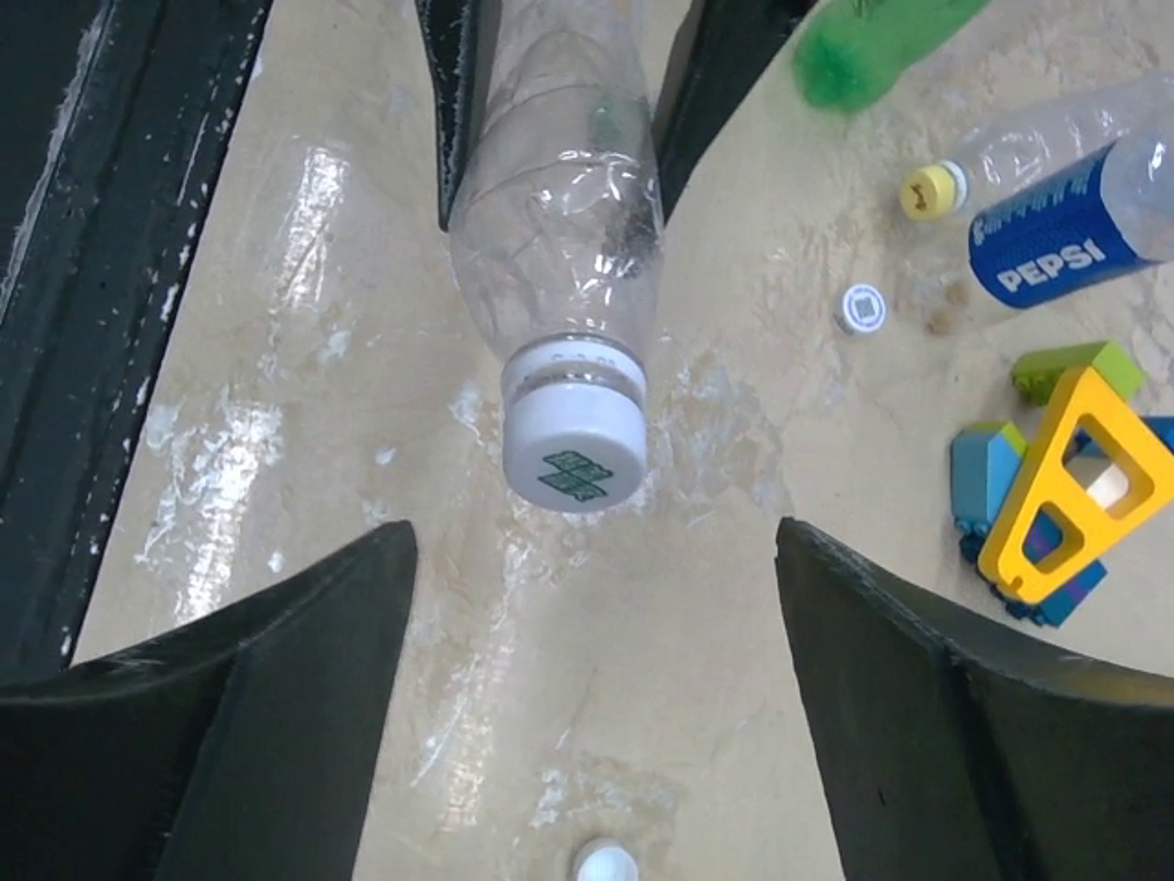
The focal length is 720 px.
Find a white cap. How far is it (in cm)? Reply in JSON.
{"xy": [576, 435], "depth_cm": 14.0}
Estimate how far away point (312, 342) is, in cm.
34.9
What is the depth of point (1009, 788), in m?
0.065
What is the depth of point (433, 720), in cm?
34.9
